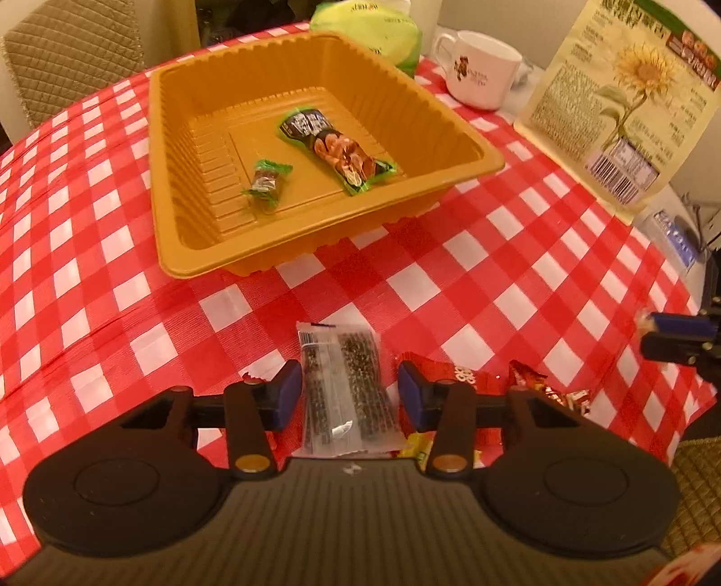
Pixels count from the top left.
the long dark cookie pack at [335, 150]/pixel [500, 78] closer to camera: The long dark cookie pack at [335, 150]
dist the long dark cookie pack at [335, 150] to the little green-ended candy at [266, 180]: 6 centimetres
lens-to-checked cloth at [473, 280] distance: 23 centimetres
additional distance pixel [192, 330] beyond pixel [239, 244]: 4 centimetres
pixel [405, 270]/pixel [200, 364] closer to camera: Pixel [200, 364]
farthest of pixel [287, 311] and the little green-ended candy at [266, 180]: The little green-ended candy at [266, 180]
